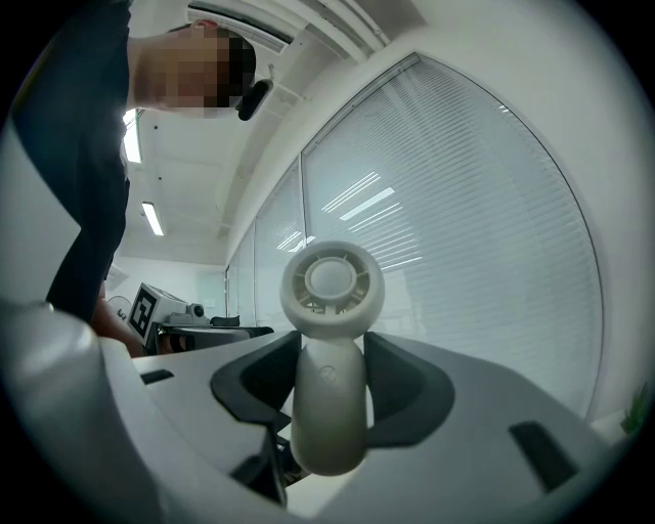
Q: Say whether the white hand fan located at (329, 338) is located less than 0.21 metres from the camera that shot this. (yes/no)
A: yes
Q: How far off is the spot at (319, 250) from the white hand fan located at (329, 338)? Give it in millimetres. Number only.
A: 62
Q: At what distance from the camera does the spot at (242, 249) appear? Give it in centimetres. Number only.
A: 241.0
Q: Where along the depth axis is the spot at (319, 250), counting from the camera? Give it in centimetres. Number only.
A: 11.5
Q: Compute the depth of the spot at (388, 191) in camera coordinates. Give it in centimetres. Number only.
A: 57.9
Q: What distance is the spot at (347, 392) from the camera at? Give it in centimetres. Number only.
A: 7.4
